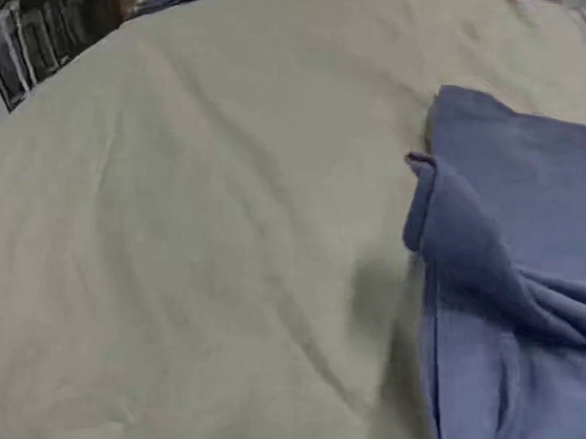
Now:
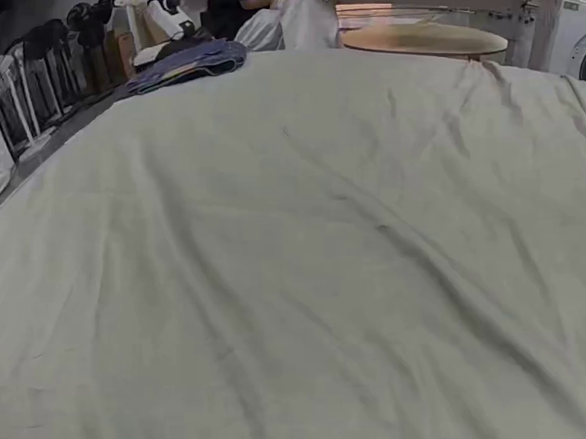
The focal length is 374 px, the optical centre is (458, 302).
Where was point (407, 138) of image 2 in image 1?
[424, 35]
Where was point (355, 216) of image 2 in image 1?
[375, 84]
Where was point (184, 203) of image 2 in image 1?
[202, 81]
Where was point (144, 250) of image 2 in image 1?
[160, 118]
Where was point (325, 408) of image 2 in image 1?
[341, 225]
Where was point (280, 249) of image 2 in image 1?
[300, 107]
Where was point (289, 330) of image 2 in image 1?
[307, 164]
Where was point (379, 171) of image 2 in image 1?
[398, 55]
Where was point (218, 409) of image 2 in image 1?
[227, 231]
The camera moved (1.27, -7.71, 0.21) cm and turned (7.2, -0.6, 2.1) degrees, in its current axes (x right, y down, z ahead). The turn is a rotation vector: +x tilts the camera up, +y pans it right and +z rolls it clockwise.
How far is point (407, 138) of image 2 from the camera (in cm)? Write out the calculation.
In image 1: (424, 35)
Lens distortion: too large to triangulate
Estimated depth ≈ 41.1 cm
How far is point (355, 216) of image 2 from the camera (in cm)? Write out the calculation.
In image 1: (375, 84)
Lens distortion: too large to triangulate
Estimated depth ≈ 30.7 cm
